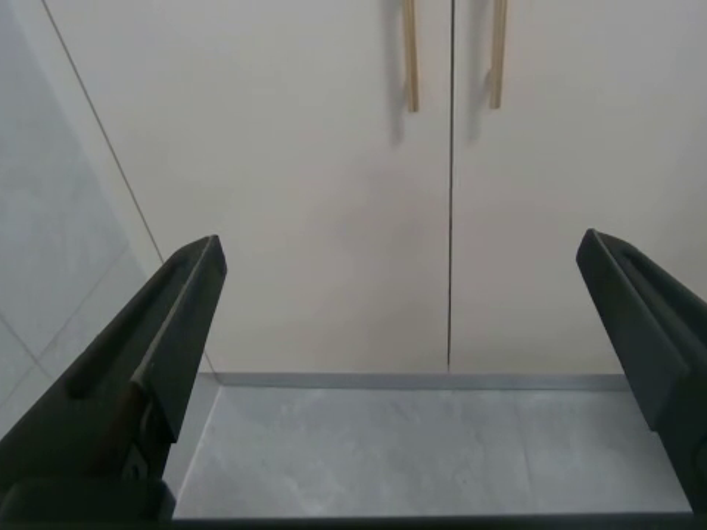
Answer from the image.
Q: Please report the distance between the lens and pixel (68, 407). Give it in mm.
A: 73
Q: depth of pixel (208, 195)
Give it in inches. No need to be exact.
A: 24
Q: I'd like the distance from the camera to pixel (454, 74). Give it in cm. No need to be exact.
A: 49
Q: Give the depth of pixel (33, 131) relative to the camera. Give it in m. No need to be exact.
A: 0.51
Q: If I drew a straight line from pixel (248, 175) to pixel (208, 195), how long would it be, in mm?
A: 63
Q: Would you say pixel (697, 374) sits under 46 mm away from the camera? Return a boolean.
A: False
